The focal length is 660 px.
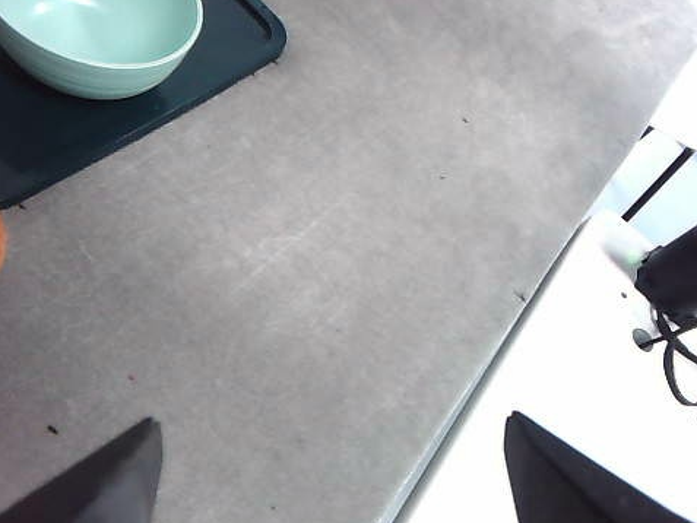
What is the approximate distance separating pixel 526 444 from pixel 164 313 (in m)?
0.282

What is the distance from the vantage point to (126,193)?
0.385m

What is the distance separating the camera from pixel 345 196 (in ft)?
1.495

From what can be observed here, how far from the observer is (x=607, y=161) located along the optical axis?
616 mm

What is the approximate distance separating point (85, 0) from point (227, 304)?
221mm

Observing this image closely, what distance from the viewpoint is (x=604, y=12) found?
29.75 inches

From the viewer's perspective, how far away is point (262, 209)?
42.0 centimetres

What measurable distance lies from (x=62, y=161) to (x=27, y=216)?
0.040 meters

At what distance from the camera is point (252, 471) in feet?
1.110

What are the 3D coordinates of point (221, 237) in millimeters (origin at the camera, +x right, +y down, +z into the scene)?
(-76, -15, 397)

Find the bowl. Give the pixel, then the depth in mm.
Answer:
(88, 3), 427 mm

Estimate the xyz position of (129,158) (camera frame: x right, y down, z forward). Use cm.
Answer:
(-13.1, -6.2, 39.7)

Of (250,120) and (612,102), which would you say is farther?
(612,102)

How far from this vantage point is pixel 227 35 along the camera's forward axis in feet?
1.567

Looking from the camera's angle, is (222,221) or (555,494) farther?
(222,221)

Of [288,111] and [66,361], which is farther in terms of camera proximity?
[288,111]

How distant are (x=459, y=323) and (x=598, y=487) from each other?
355 mm

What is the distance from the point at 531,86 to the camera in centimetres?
62.1
